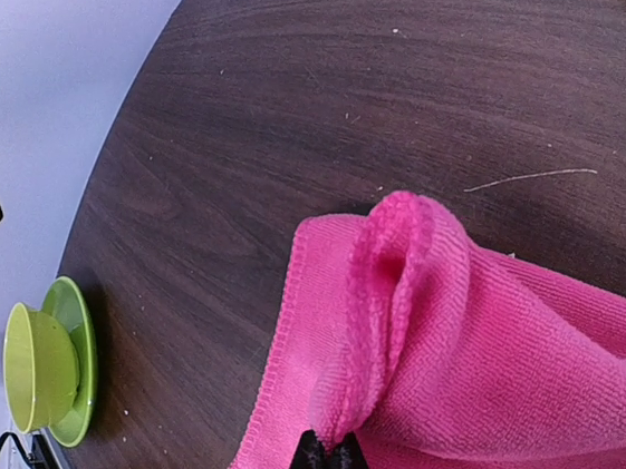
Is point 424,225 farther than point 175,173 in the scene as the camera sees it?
No

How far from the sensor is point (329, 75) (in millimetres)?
194

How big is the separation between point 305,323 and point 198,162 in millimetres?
139

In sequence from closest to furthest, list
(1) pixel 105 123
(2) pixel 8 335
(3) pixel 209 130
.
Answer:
(3) pixel 209 130
(2) pixel 8 335
(1) pixel 105 123

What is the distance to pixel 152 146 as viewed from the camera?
276 millimetres

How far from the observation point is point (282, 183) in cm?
19.3

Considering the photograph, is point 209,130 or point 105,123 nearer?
point 209,130

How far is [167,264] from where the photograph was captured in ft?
0.755

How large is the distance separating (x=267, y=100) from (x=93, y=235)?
8.20 inches

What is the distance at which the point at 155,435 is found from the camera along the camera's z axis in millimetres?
206

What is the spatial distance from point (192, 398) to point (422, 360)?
14.9 centimetres

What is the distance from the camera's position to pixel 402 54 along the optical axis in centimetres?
17.2

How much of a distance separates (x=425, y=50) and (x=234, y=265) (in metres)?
0.148

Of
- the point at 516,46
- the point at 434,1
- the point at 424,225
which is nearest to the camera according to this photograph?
the point at 424,225

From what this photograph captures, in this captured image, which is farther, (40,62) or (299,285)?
(40,62)

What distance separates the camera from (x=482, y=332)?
0.346 ft

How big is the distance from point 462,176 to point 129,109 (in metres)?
0.310

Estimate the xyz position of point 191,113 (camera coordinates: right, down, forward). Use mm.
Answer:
(-89, -89, 257)

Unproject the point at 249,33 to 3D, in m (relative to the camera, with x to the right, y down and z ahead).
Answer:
(-0.047, -0.145, 0.246)

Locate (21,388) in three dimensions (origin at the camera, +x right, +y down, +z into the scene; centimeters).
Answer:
(-27.5, 14.2, 26.2)

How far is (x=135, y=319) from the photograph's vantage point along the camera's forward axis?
9.43 inches

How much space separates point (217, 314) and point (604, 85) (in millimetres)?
218

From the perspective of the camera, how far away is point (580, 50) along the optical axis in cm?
12.3
